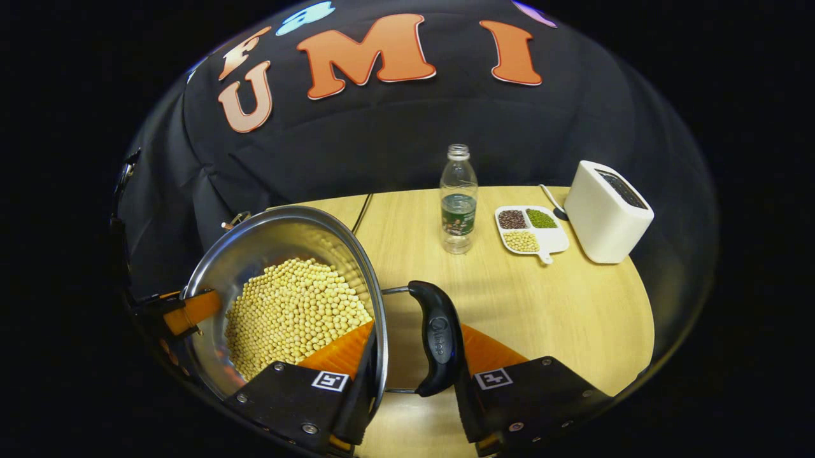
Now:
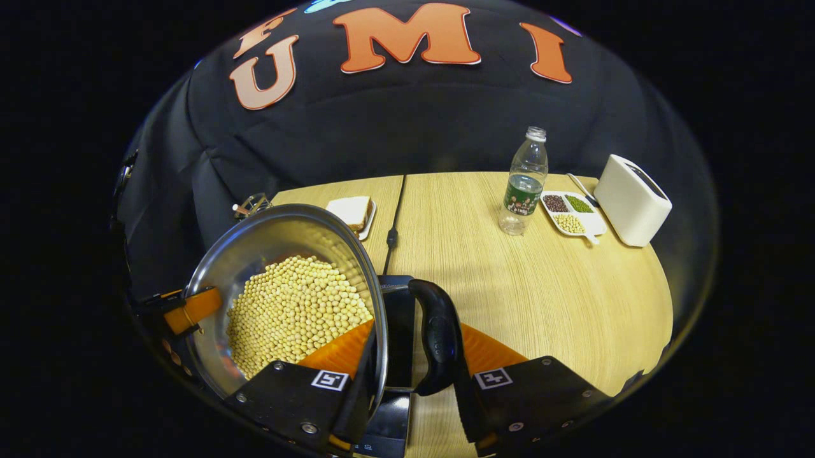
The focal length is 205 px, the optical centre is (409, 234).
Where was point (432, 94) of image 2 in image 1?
[391, 114]
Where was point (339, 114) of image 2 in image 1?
[311, 137]
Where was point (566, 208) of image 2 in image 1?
[524, 224]
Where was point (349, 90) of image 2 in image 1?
[317, 114]
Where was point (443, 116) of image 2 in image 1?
[403, 135]
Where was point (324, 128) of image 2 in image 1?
[301, 151]
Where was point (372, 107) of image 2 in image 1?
[339, 131]
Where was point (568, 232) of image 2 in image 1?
[517, 251]
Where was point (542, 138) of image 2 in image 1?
[464, 156]
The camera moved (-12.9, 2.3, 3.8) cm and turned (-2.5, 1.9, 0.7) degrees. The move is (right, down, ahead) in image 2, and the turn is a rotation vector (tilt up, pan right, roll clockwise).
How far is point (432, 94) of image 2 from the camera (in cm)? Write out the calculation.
In image 1: (391, 114)
Lens distortion: too large to triangulate
Depth ~ 41.5 cm
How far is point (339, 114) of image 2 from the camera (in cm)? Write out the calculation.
In image 1: (311, 137)
Lens distortion: too large to triangulate
Depth ~ 46.1 cm
